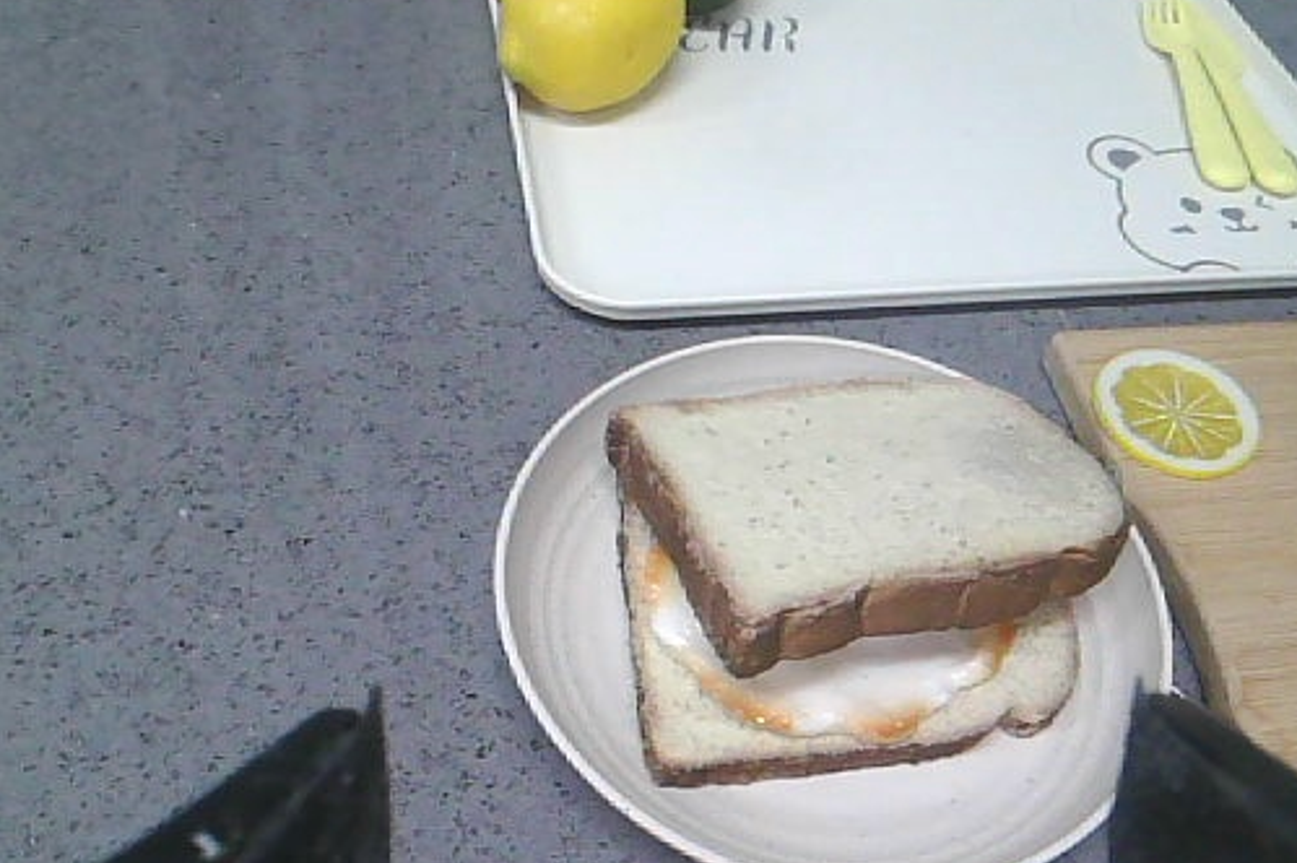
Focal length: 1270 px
For someone behind the camera facing the same way, is the white tray at (913, 120) on their right-hand side?
Answer: Yes.
Would a person facing the camera need to reach to their left to get the sandwich?
Answer: Yes.
Does moving the sandwich to the image centre require increasing its x-coordinate?
Answer: No.
